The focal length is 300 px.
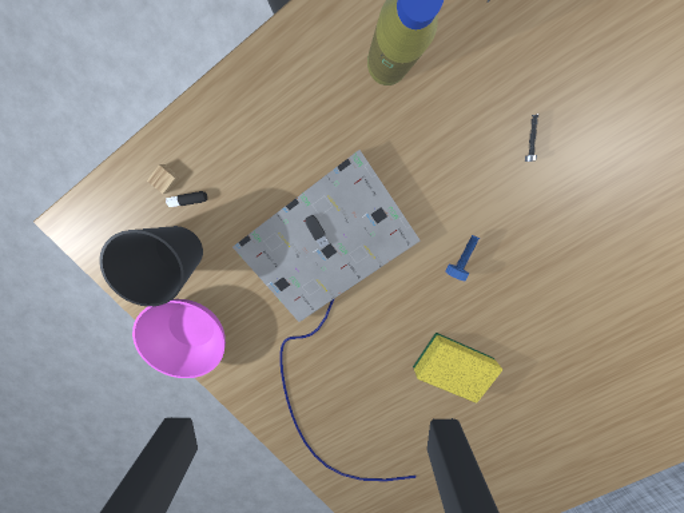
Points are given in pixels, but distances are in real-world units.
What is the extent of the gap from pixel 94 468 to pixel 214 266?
1.99m

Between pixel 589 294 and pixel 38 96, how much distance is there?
1.66 meters

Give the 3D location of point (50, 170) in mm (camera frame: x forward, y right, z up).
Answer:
(1105, -1093, 323)

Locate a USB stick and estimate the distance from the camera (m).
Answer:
[315,230], 0.366 m

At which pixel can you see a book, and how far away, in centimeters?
(348, 230), 37.5 centimeters

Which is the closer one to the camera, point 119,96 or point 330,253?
point 330,253

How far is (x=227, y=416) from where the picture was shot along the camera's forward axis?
4.860 ft

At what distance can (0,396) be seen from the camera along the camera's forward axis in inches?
56.11

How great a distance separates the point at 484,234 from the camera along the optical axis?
0.40m

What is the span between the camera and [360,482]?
1.782ft

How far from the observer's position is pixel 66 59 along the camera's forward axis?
0.99m

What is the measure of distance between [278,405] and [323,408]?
0.07 meters

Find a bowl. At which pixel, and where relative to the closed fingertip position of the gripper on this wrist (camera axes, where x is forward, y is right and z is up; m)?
(179,338), offset (0.340, -0.231, -0.064)

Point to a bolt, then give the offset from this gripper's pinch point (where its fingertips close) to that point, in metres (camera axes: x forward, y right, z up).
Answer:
(462, 259), offset (0.292, 0.170, 0.053)

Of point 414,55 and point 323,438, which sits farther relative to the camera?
point 323,438

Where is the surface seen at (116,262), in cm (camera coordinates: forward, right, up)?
(33.8, -25.8, -0.7)

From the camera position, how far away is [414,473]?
538mm

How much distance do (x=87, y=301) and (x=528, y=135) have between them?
1647mm

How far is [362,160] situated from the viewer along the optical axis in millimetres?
349

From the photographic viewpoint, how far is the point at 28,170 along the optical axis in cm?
110.4

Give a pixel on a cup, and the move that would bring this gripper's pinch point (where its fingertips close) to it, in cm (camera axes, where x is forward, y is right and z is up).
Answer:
(150, 263), offset (28.4, -23.8, 4.8)

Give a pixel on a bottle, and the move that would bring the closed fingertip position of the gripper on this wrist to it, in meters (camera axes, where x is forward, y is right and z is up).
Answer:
(401, 38), offset (0.132, 0.056, 0.227)
